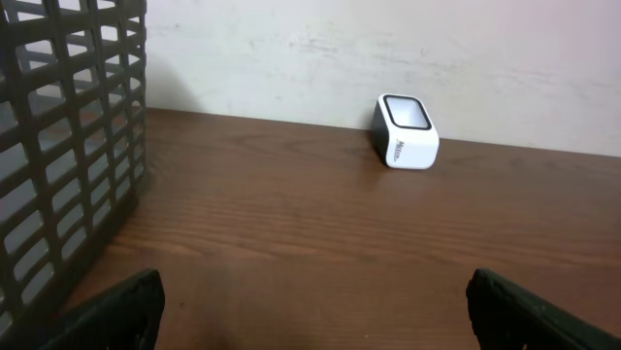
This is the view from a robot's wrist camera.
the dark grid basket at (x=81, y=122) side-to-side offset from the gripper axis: Left by 161 mm.
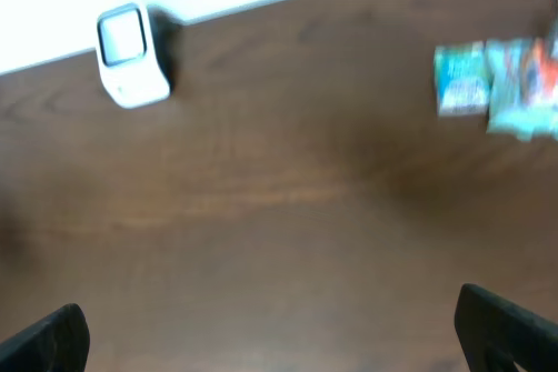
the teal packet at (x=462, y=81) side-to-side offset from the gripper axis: Right by 231 mm.
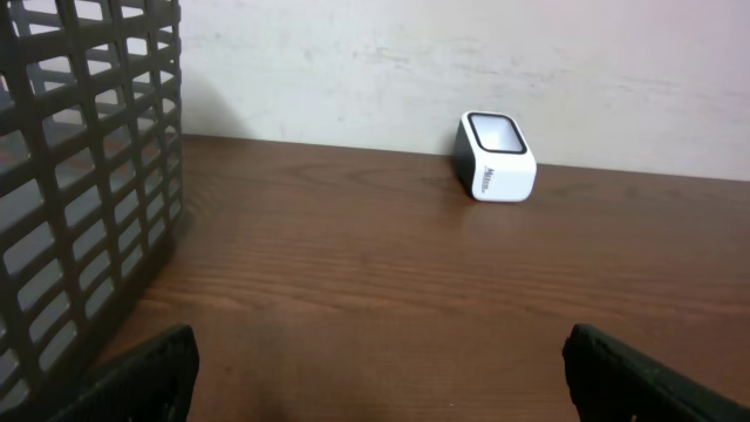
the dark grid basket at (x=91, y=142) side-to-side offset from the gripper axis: Left by 147 mm.
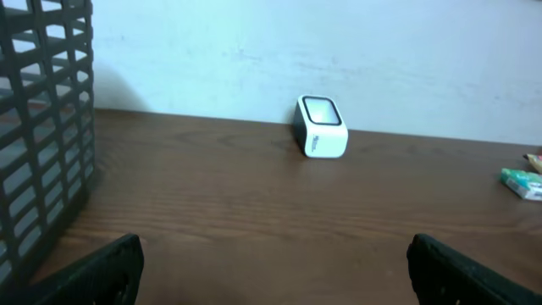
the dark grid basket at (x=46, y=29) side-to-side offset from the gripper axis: Left by 176 mm.
